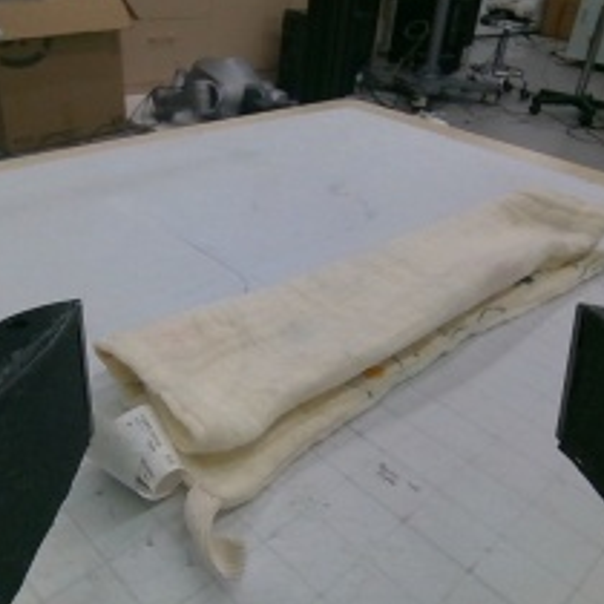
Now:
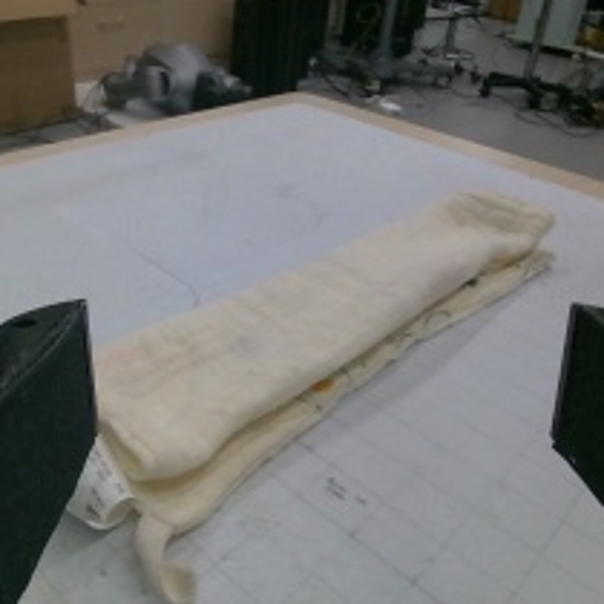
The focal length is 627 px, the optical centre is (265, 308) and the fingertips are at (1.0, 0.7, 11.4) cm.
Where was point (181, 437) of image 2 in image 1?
[232, 413]
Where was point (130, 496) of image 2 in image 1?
[180, 467]
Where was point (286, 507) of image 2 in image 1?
[336, 489]
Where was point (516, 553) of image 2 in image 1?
[578, 548]
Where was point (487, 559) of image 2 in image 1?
[547, 552]
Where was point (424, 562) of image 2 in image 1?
[479, 551]
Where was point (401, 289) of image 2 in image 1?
[456, 280]
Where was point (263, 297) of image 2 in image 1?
[314, 285]
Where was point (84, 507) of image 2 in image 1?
[133, 477]
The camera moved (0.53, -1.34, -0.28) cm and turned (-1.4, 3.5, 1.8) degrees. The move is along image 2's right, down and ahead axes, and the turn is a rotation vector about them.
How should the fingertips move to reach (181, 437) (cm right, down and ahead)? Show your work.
Same point in image 1: (232, 413)
Lens distortion: small
Corrected for the turn = (232, 413) rotated by (1.4, -3.5, -1.8) degrees = (197, 399)
Shift in y = 399 - 437 = -38 px
Pixels from centre = 399 - 308 = 91 px
Depth = (focal length * move down - pixels from centre * move ahead) / shift = (627 * (-1.34) - 91 * (-0.28)) / (-38) = (-840.18 - (-25.48)) / (-38) = -814.7 / (-38) = 21.4 cm
Right of the camera = (x - centre x) * depth / focal length = (181 - 265) * 21.4 / 627 = -2.9 cm
Down from the camera = (y - centre y) * depth / focal length = (437 - 308) * 21.4 / 627 = 4.4 cm
From the fingertips = (right, down, depth) - fingertips = (-2.9, 4.4, 21.4) - (1.0, 0.7, 11.4) = (-3.9, 3.7, 10.0) cm
Would closing now pinch that exact spot? no
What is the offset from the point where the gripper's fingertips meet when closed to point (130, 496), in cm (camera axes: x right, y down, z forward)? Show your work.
Same point in image 1: (180, 467)
Lens distortion: small
Corrected for the turn = (180, 467) rotated by (1.4, -3.5, -1.8) degrees = (146, 455)
Shift in y = 455 - 496 = -41 px
Pixels from centre = 455 - 308 = 147 px
Depth = (focal length * move down - pixels from centre * move ahead) / shift = (627 * (-1.34) - 147 * (-0.28)) / (-41) = (-840.18 - (-41.16)) / (-41) = -799.02 / (-41) = 19.5 cm
Right of the camera = (x - centre x) * depth / focal length = (130 - 265) * 19.5 / 627 = -4.2 cm
Down from the camera = (y - centre y) * depth / focal length = (496 - 308) * 19.5 / 627 = 5.8 cm
From the fingertips = (right, down, depth) - fingertips = (-4.2, 5.8, 19.5) - (1.0, 0.7, 11.4) = (-5.2, 5.1, 8.1) cm
Would closing now pinch that exact spot? no
